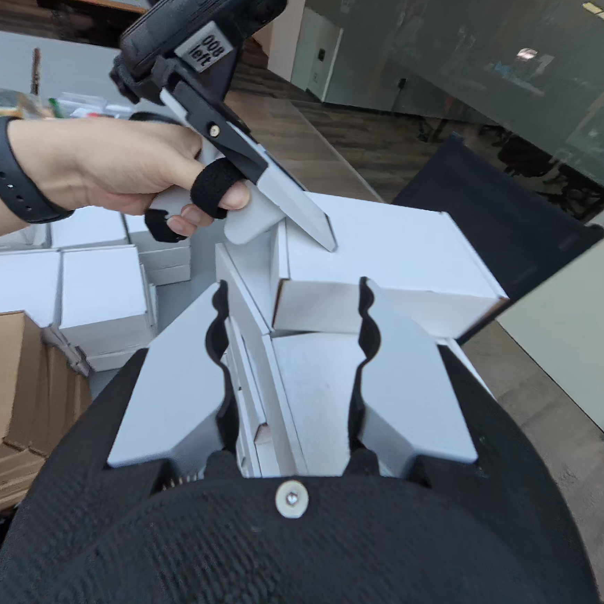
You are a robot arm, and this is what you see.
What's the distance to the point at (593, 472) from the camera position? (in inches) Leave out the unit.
58.1
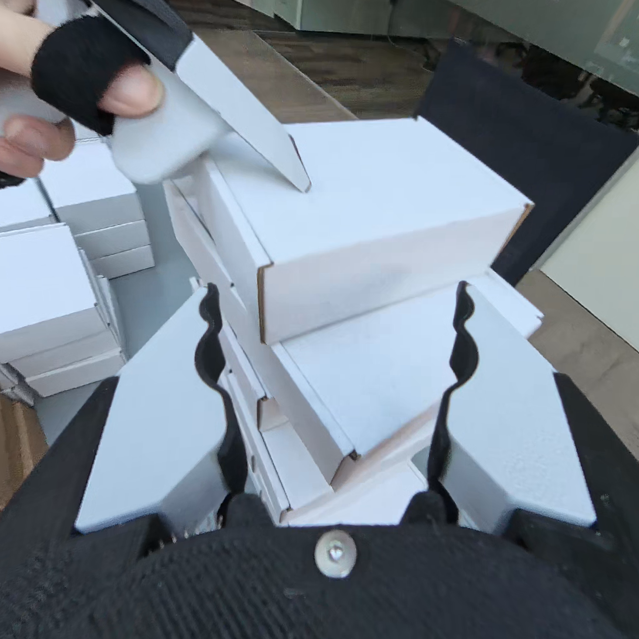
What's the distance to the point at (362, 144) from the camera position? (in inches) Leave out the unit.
7.7
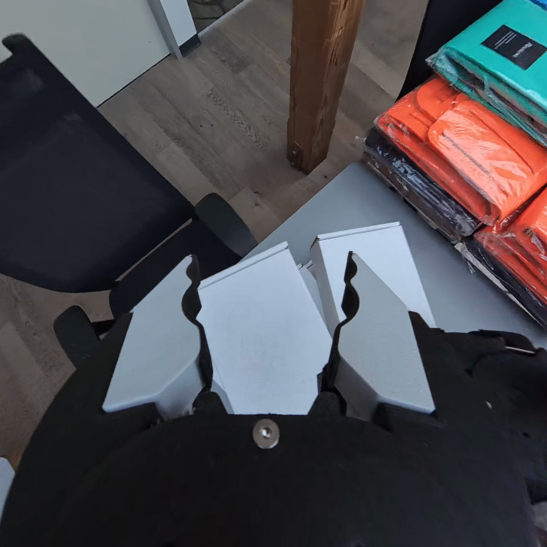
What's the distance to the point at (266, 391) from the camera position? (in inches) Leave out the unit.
7.9
